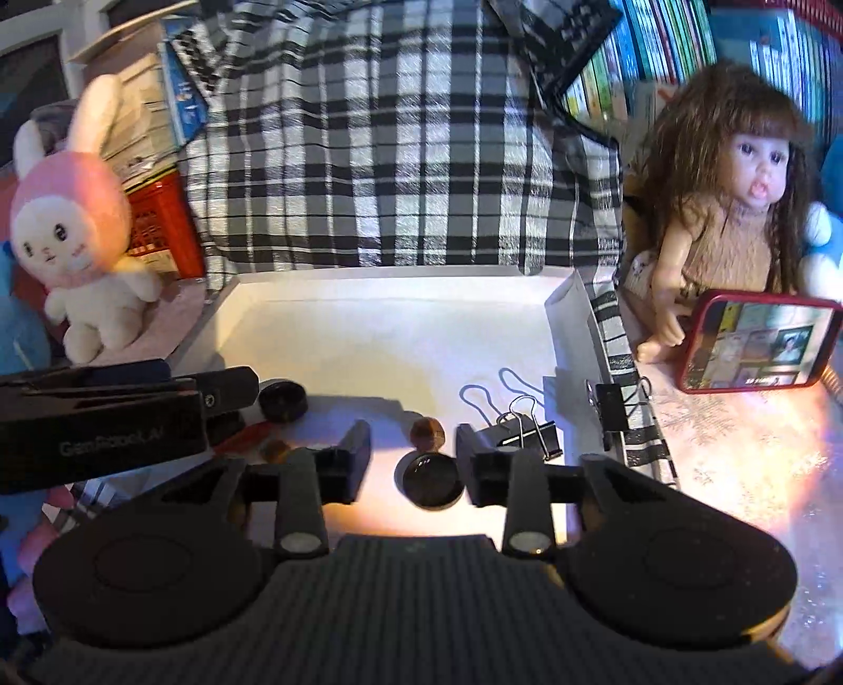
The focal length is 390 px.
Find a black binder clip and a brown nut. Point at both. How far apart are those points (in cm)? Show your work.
Black binder clip: at (527, 435), depth ~ 20.5 cm
Brown nut: at (425, 433), depth ~ 22.3 cm
Difference across the image ~ 5.6 cm
Depth difference = 22.3 - 20.5 = 1.8 cm
Total distance = sqrt(difference across the image**2 + depth difference**2) = sqrt(5.6**2 + 1.8**2) = 5.9 cm
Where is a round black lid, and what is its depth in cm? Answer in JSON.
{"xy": [433, 482], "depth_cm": 20.3}
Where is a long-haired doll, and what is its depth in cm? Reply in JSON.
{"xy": [738, 211], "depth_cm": 21.3}
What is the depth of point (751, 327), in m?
0.196
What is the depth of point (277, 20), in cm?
26.9
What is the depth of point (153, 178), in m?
0.331
